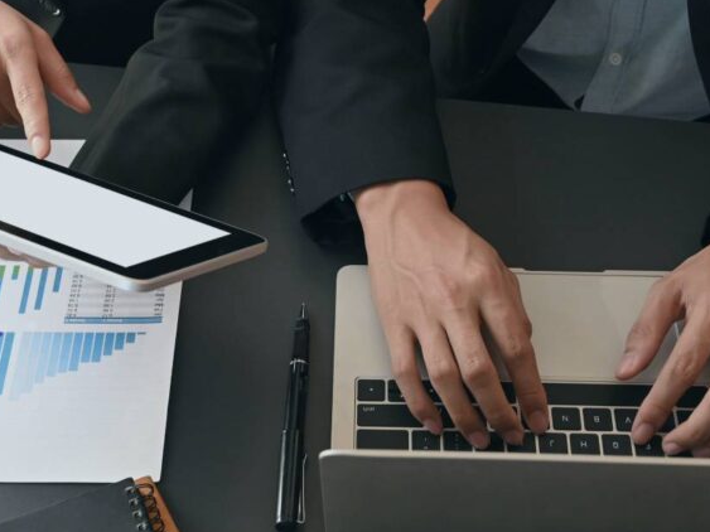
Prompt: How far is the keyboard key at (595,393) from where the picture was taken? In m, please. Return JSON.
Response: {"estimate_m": 1.011}

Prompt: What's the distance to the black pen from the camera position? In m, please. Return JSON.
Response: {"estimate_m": 0.987}

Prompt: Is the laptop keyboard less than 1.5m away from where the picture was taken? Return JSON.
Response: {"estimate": true}

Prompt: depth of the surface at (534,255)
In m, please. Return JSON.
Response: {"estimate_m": 1.111}

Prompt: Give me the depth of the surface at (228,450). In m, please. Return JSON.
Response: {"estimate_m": 0.989}

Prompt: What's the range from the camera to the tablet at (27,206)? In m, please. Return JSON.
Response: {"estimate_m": 0.947}

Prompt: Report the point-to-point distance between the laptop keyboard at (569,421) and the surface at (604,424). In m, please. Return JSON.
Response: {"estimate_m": 0.022}

